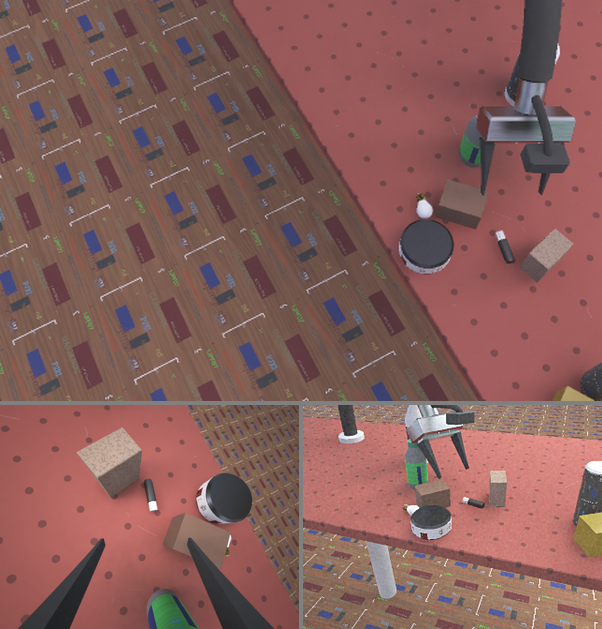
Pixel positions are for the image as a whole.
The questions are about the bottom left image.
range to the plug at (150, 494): 0.167 metres
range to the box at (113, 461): 0.113 metres
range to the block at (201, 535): 0.133 metres
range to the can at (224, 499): 0.163 metres
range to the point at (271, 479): 1.341 metres
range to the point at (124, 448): 0.117 metres
